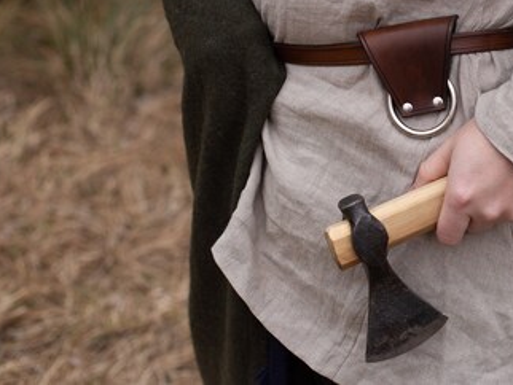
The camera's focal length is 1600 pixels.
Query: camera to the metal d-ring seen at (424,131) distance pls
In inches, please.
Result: About 60.8 in
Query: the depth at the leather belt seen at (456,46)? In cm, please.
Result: About 154.7 cm
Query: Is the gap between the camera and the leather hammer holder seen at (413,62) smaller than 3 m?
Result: Yep
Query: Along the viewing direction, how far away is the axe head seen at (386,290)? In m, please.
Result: About 1.531 m
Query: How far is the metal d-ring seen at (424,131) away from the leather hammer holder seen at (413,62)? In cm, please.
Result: About 6.8 cm
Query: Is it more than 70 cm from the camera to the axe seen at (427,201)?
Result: Yep
